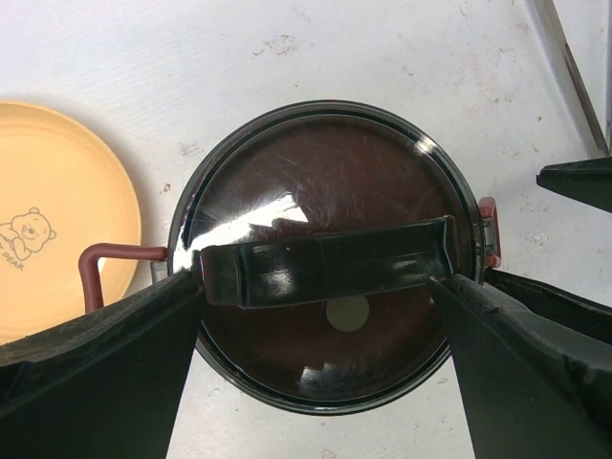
> To grab the yellow plate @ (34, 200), do I steer left or right?
[a] left [b] right
a
> Exercise: find the lateral displacement from the fingertips to the lid @ (327, 167). In millimeters, please.
1 millimetre to the right
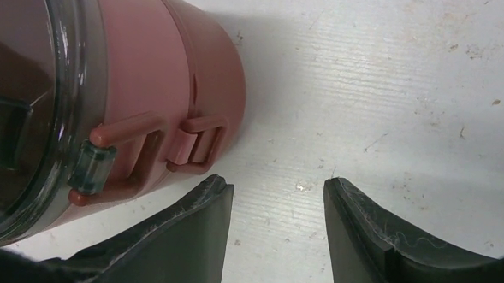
> To grab the lid, do I steer left or right?
[a] right [b] left
b
